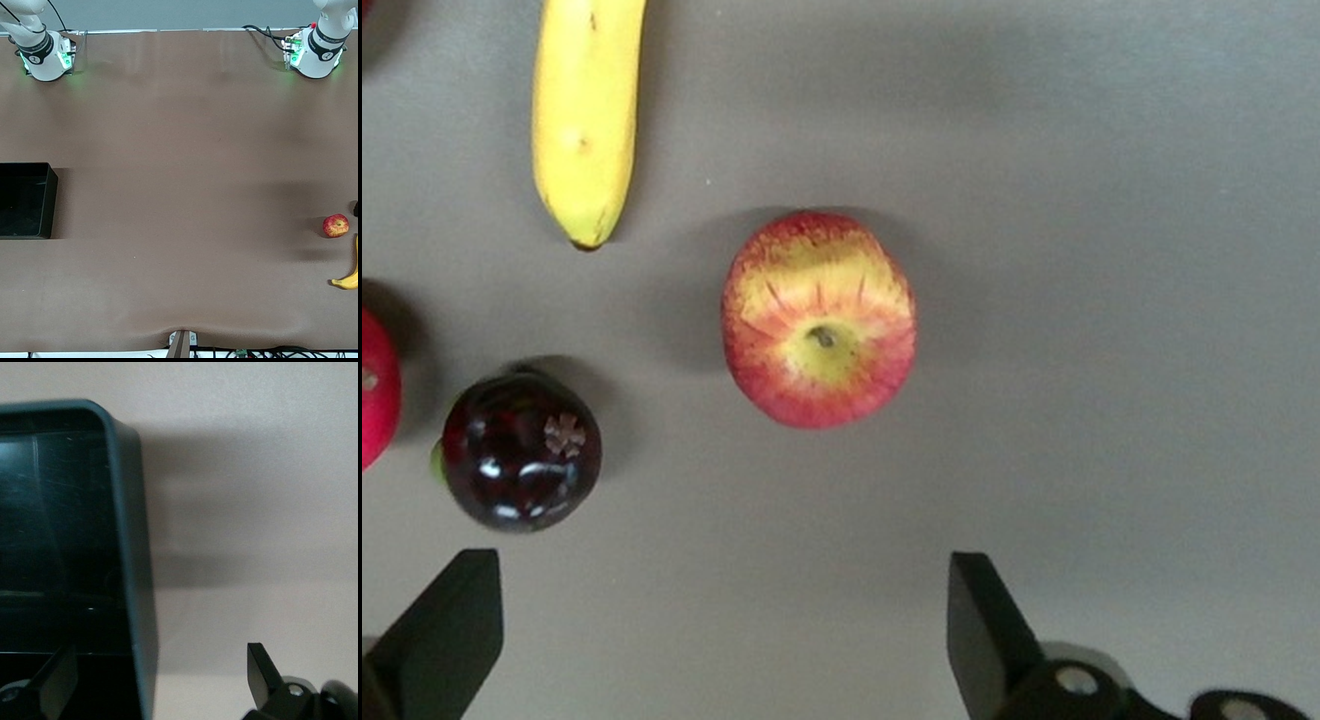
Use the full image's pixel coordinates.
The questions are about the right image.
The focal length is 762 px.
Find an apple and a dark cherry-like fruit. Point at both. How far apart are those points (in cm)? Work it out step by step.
Apple: at (819, 319), depth ≈ 24.8 cm
Dark cherry-like fruit: at (522, 449), depth ≈ 27.4 cm
Offset in the image plane ≈ 11.6 cm
Depth offset = 27.4 − 24.8 = 2.6 cm
Straight-line distance = √(offset in the image plane² + depth offset²) = √(11.6² + 2.6²) = 11.9 cm
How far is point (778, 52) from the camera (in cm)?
28.0
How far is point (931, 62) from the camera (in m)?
0.284
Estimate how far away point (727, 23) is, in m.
0.276
